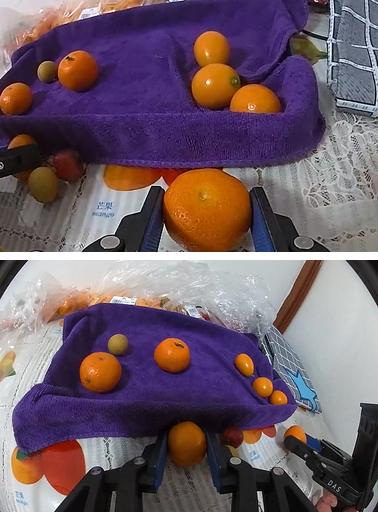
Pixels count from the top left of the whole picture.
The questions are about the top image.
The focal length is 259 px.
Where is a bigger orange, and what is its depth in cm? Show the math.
Pixel: (207, 210)
Endpoints: (163, 212), (250, 212)
Size in the image = 250 - 163 = 87 px
Physical size ≈ 3.6 cm
Distance = focal length × physical size / size in the image = 259 × 3.6 / 87 = 10.7 cm
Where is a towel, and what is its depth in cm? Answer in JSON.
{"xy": [160, 132], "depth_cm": 14.7}
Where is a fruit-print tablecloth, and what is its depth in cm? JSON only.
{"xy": [369, 199], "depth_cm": 12.3}
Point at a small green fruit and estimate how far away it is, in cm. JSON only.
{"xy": [44, 184], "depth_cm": 14.8}
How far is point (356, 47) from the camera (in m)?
0.196
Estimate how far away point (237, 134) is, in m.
0.138
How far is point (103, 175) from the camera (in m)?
0.168
